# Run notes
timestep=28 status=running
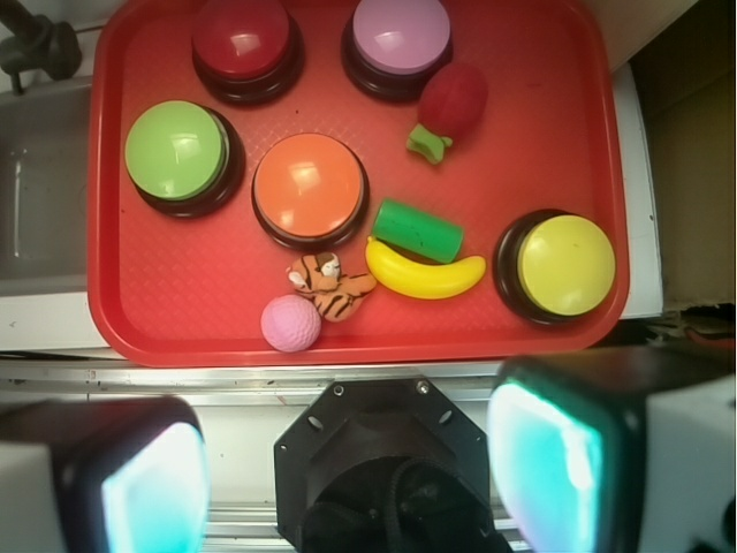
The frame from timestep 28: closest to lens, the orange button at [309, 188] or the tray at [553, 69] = the orange button
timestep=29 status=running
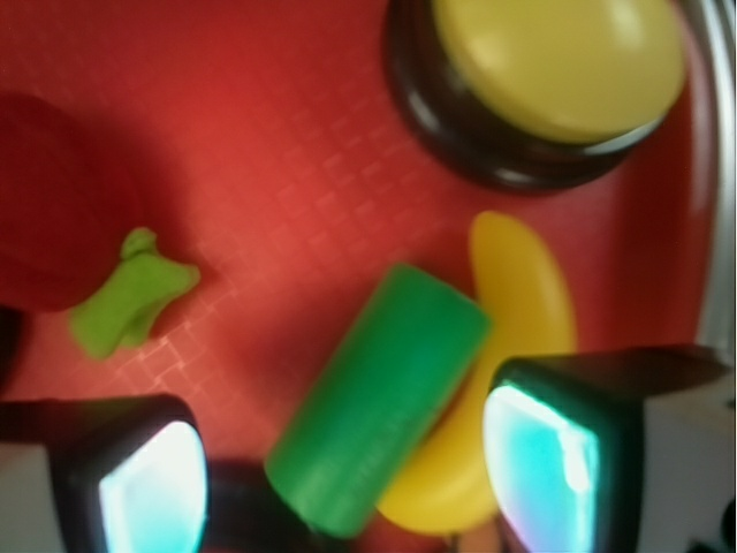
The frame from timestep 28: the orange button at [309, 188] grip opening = 79 millimetres
